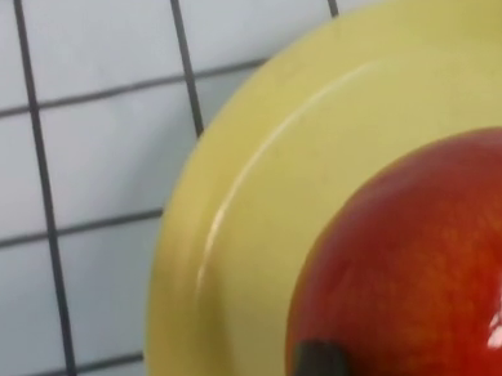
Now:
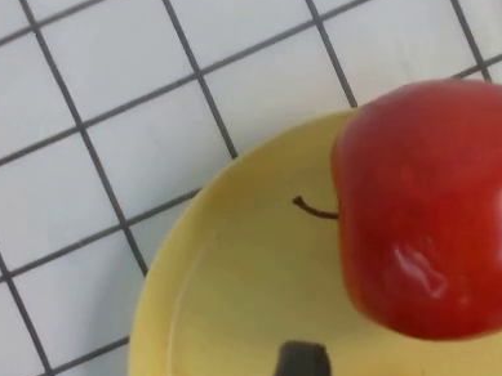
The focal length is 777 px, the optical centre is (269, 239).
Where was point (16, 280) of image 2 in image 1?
[43, 114]
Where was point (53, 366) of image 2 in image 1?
[59, 224]
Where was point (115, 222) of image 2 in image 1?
[179, 71]
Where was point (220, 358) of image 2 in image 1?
[270, 254]
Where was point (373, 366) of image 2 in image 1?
hidden
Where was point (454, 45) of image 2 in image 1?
out of view
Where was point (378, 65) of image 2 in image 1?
out of view
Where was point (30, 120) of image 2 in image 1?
out of view
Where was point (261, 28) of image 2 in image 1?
out of view
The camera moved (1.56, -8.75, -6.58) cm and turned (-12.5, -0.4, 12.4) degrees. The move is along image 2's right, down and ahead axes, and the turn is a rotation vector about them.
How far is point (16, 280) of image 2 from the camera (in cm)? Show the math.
In image 1: (43, 114)
Lens distortion: small
Corrected for the turn = (43, 114) rotated by (12.5, 0.4, -12.4) degrees = (-5, -12)
Parallax in y = -12 - 280 = -292 px
Pixels from centre = -12 - 239 = -251 px
Depth = (focal length * move down - pixels from centre * move ahead) / parallax = (777 * (-8.75) - (-251) * (-6.58)) / (-292) = (-6798.75 - 1651.58) / (-292) = -8450.33 / (-292) = 28.9 cm
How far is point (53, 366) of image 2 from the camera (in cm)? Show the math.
In image 1: (59, 224)
Lens distortion: small
Corrected for the turn = (59, 224) rotated by (12.5, 0.4, -12.4) degrees = (43, 99)
Parallax in y = 99 - 366 = -267 px
Pixels from centre = 99 - 239 = -140 px
Depth = (focal length * move down - pixels from centre * move ahead) / parallax = (777 * (-8.75) - (-140) * (-6.58)) / (-267) = (-6798.75 - 921.2) / (-267) = -7719.95 / (-267) = 28.9 cm
